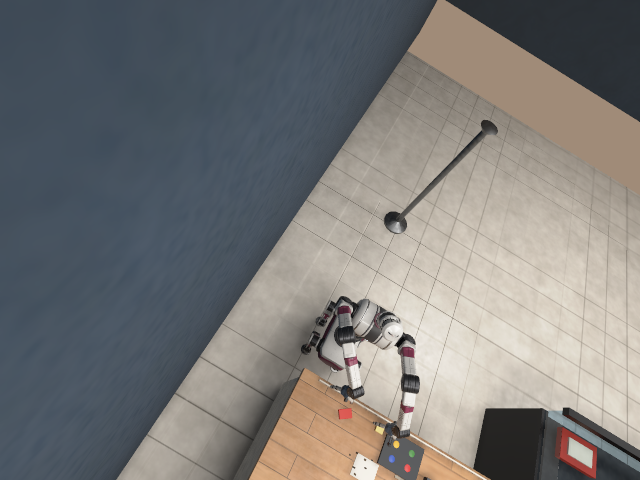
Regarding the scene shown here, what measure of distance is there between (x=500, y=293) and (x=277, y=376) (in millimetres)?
2845

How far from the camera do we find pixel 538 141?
5770 mm

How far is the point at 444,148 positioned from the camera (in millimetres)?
5040

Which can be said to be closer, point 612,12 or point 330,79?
point 330,79

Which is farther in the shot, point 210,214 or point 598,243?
point 598,243

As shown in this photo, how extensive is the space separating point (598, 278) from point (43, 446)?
19.600 feet

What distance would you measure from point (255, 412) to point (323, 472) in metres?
0.975

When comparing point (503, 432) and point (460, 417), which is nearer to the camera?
point (503, 432)

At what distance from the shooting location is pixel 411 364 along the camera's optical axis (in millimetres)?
2056

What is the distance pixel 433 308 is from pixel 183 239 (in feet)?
11.097

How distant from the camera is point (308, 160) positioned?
2.392 metres

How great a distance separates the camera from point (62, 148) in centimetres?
42.0

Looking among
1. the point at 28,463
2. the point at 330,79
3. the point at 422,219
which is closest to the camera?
the point at 28,463

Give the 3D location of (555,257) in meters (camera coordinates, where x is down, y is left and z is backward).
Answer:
(0.238, -3.204, -4.710)

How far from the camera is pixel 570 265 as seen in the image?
4.724 m

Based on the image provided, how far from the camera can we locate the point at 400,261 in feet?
13.079

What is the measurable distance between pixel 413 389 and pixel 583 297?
392.8 centimetres

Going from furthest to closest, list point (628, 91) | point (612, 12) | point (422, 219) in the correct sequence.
point (628, 91), point (612, 12), point (422, 219)

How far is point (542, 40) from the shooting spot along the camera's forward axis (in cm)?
676.1

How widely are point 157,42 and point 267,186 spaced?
1166mm

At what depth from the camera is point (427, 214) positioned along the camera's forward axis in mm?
4406

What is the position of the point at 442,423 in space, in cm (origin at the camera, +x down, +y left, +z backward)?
(176.2, -117.6, -332.3)

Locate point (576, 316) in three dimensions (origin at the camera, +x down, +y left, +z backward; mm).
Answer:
(964, -3233, -4364)
